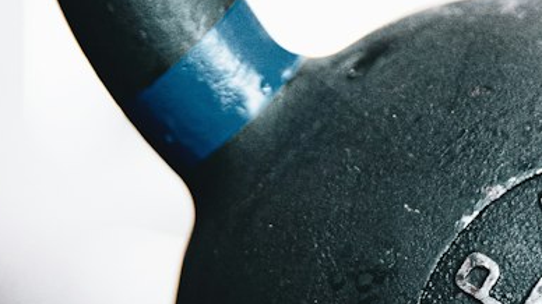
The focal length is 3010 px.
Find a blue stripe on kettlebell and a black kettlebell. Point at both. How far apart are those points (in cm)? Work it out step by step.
Blue stripe on kettlebell: at (214, 88), depth ≈ 61.1 cm
Black kettlebell: at (511, 162), depth ≈ 57.8 cm
Gap in the image plane ≈ 6.4 cm
Depth gap = 61.1 - 57.8 = 3.3 cm
Distance = √(gap in the image plane² + depth gap²) = √(6.4² + 3.3²) = 7.2 cm
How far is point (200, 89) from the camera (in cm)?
61.0
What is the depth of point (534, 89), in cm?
58.7
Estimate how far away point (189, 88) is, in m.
0.610
